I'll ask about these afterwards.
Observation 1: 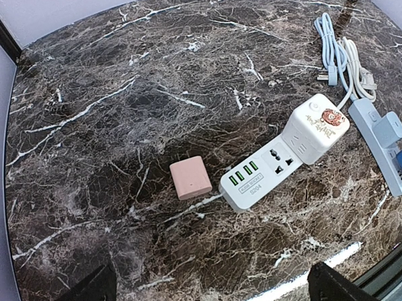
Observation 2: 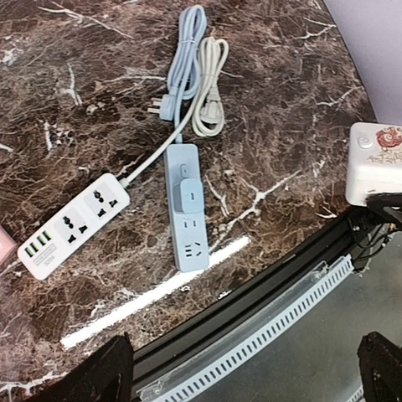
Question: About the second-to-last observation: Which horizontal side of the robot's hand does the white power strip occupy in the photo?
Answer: right

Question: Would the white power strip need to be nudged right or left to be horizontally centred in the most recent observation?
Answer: right

